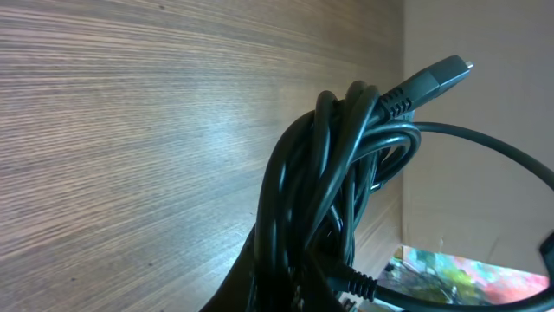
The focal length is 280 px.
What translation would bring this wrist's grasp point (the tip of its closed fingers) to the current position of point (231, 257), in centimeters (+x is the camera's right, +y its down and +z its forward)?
(-5.3, 8.4, 23.1)

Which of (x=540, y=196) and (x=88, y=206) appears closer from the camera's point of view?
(x=88, y=206)

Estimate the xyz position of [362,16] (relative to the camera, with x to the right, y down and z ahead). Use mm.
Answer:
(167, -277, 552)

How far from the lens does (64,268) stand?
0.660 feet

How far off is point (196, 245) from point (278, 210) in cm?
23.0

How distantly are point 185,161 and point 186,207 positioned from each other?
0.149ft

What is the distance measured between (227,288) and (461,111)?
84.1cm

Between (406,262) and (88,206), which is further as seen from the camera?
(406,262)

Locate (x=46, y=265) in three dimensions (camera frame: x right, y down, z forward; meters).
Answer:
(-0.161, 0.076, 0.193)

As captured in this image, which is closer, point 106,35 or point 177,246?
point 106,35

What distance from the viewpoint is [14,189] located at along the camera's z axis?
17.8cm

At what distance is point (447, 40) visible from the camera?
2.343ft

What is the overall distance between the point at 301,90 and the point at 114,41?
254 mm

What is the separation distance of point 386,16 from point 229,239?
621 millimetres

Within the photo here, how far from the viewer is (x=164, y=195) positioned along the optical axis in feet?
0.845

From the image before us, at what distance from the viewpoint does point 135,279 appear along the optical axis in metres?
0.241

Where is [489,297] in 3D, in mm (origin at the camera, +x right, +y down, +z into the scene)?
(1631, 1084, 2139)

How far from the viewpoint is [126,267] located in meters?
0.236

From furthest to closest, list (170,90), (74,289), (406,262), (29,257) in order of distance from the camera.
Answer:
(406,262), (170,90), (74,289), (29,257)

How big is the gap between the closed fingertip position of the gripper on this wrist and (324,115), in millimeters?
52

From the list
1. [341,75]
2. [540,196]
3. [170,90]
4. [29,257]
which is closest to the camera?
[29,257]

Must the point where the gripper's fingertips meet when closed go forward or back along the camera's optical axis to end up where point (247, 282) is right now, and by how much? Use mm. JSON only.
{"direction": "back", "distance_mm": 30}

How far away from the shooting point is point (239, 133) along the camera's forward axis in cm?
32.4

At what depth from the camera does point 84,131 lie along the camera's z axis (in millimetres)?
206

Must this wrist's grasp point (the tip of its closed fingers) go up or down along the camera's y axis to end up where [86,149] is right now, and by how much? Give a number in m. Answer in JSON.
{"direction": "up", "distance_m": 0.039}

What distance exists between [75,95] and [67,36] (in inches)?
1.59

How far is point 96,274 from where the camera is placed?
0.715 feet
